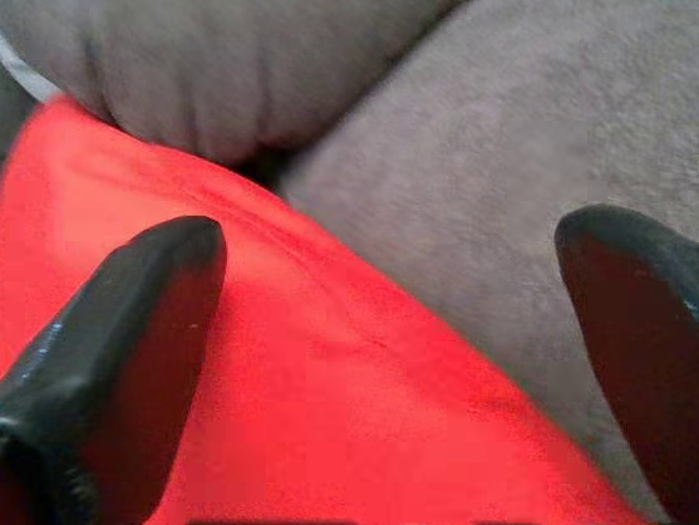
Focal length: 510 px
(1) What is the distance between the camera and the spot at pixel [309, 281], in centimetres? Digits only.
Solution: 12
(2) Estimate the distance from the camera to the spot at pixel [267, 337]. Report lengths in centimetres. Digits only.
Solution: 11
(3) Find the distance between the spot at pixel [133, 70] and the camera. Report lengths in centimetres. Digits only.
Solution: 18
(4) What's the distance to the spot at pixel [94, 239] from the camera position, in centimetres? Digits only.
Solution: 16
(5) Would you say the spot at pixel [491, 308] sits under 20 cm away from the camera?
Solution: yes
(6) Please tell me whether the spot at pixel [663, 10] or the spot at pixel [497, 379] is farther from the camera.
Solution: spot at pixel [663, 10]
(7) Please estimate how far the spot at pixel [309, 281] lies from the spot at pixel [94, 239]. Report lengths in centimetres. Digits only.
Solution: 8
